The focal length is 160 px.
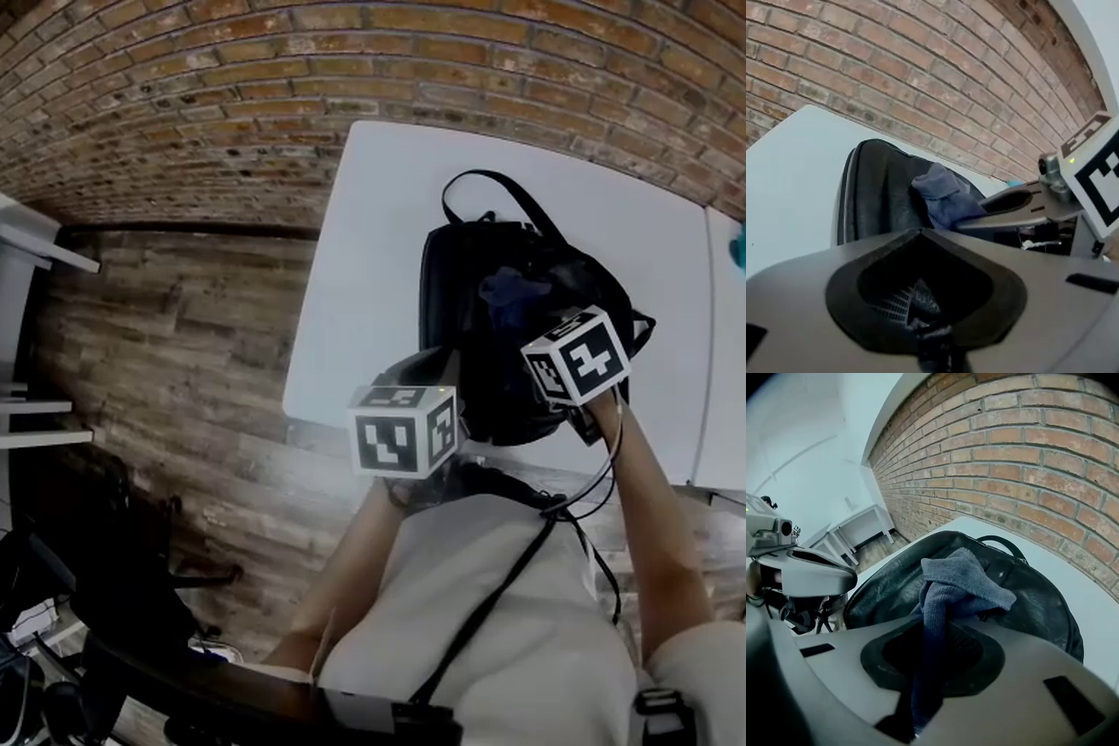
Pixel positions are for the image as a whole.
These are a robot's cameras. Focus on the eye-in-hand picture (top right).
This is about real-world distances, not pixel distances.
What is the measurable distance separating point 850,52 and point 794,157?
0.33 m

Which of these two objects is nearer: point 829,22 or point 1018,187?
point 1018,187

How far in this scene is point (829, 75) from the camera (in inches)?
13.77

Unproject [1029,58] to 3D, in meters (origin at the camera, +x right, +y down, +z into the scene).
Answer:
(0.358, -0.430, 0.428)

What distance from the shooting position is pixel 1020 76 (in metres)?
0.47

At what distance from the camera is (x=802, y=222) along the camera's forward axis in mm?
204

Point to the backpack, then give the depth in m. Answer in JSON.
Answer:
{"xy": [878, 199], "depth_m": 0.165}

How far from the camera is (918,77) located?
0.42m

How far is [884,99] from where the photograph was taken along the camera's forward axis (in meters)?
0.44

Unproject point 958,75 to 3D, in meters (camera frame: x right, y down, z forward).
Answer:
(0.089, -0.341, 0.436)

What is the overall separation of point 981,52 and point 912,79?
0.777 feet

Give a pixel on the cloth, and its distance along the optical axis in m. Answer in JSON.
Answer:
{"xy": [945, 192], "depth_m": 0.192}

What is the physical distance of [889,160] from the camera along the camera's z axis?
226mm

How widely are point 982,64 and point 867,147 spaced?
18.46 inches

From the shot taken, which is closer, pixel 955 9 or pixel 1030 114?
pixel 955 9

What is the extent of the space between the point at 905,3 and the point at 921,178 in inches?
18.53

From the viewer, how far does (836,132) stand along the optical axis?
381 mm

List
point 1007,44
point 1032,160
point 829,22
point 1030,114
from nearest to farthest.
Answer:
point 829,22 < point 1007,44 < point 1030,114 < point 1032,160

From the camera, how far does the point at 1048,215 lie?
0.399 feet
